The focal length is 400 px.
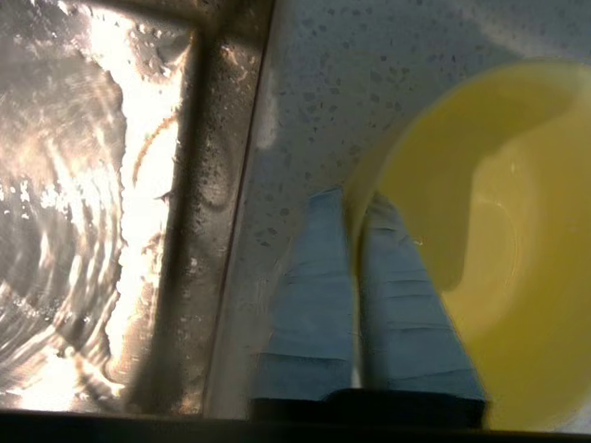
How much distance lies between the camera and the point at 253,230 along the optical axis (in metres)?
0.153

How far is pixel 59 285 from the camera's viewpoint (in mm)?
338

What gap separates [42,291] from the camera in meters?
0.337

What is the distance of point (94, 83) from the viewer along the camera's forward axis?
31.6 centimetres

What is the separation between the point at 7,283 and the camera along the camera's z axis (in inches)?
13.13

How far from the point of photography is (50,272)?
335 millimetres
